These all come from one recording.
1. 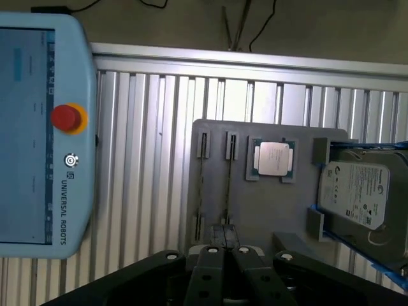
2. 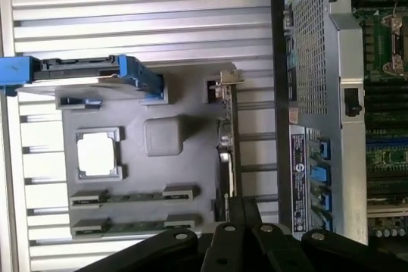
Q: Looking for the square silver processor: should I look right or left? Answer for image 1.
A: right
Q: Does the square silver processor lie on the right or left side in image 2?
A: left
